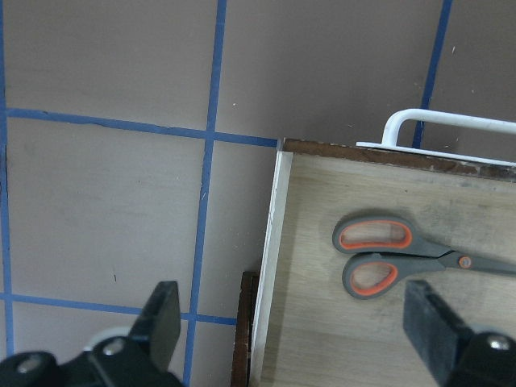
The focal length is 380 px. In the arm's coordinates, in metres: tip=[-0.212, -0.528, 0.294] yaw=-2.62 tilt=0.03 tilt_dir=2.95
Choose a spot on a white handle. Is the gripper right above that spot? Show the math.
White handle: pixel (420, 114)
Going straight down, the gripper lands at: (279, 205)
Gap right in the picture ≈ 0.108 m
Gap up in the picture ≈ 0.066 m
Picture right, in the arm's axes = (cos(yaw), sin(yaw)) = (cos(-2.62), sin(-2.62)) = (-0.867, -0.498)
Picture up, in the arm's axes = (-sin(yaw), cos(yaw)) = (0.498, -0.867)
Move = gap right × picture right + gap up × picture up = 0.108 × (-0.867, -0.498) + 0.066 × (0.498, -0.867) = (-0.061, -0.111) m
New position = tip + move = (-0.212, -0.528) + (-0.061, -0.111) = (-0.273, -0.639) m
Length of the move = √((-0.061)² + (-0.111)²) = 0.127 m
Lined up (within 0.02 m)? 0.127 ≥ 0.02, so no
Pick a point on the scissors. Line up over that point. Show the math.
Scissors: pixel (389, 250)
Going straight down, the gripper lands at: (279, 205)
Gap right in the picture ≈ 0.099 m
Gap up in the picture ≈ -0.052 m
Picture right, in the arm's axes = (cos(yaw), sin(yaw)) = (cos(-2.62), sin(-2.62)) = (-0.867, -0.498)
Picture up, in the arm's axes = (-sin(yaw), cos(yaw)) = (0.498, -0.867)
Move = gap right × picture right + gap up × picture up = 0.099 × (-0.867, -0.498) + (-0.052) × (0.498, -0.867) = (-0.112, -0.004) m
New position = tip + move = (-0.212, -0.528) + (-0.112, -0.004) = (-0.324, -0.532) m
Length of the move = √((-0.112)² + (-0.004)²) = 0.112 m
Lined up before moving (within 0.02 m)? 0.112 ≥ 0.02, so no
